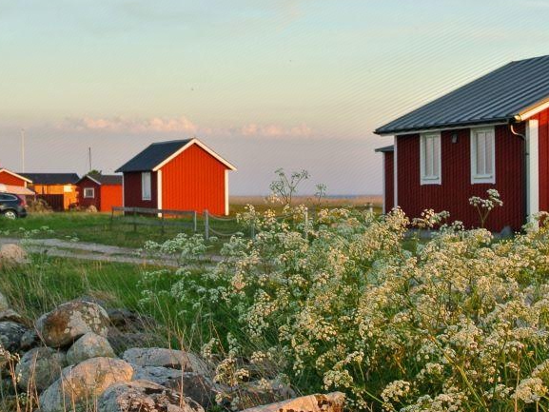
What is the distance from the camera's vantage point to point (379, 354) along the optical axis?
21.8ft

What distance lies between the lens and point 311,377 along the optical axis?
25.0ft

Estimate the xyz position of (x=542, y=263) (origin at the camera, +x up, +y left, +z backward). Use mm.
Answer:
(-364, -1703, -6688)

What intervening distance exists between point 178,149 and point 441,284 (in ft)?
138

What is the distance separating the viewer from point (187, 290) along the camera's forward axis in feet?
31.9

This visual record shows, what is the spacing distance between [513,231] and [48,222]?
783 inches

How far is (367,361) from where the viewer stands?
6.40 meters

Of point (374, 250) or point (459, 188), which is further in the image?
point (459, 188)

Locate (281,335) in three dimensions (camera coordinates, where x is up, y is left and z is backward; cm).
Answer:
(-87, -4, -701)

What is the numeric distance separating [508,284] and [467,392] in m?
1.13

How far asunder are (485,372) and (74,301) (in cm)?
565

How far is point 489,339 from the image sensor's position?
16.0 feet

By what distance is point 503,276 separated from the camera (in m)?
6.71

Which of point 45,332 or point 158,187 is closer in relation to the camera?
point 45,332

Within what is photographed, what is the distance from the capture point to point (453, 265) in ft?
20.3

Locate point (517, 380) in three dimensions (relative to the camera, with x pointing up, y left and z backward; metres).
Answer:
(-0.95, -1.32, -5.72)

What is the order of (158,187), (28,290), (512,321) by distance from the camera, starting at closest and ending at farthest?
(512,321) < (28,290) < (158,187)

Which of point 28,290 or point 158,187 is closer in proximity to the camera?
point 28,290

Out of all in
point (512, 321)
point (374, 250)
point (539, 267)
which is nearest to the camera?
point (512, 321)

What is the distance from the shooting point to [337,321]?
6.65 m

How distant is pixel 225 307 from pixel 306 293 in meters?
1.71

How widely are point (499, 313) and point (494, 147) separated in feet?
62.2

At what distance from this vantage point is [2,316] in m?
10.6
